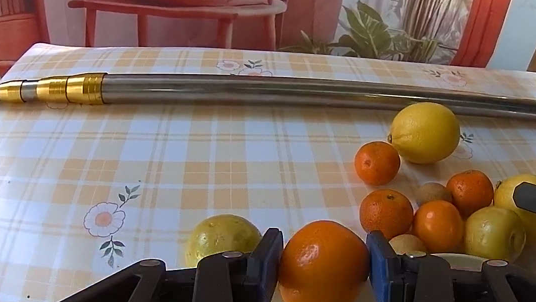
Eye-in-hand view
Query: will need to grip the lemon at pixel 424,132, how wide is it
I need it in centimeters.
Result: 6.1
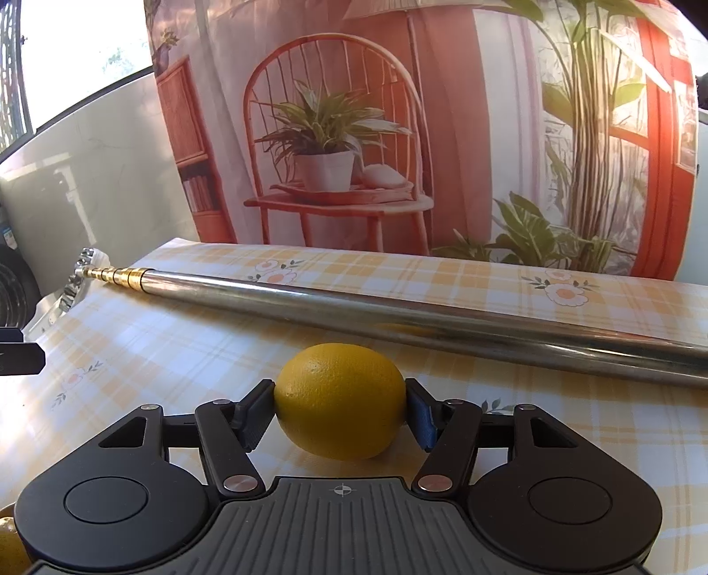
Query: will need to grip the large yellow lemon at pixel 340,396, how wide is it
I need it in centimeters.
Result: 5.0
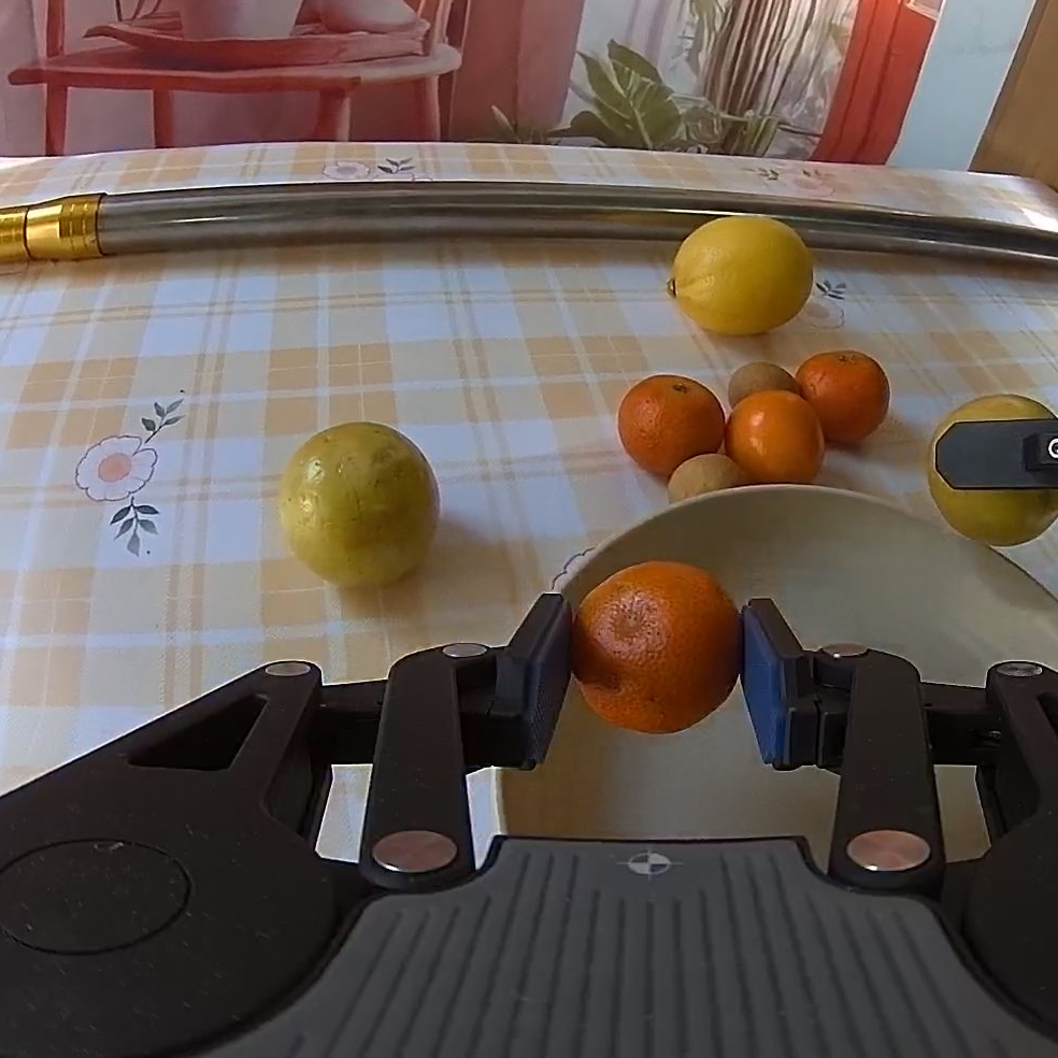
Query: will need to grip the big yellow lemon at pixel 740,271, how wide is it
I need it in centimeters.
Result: 6.1
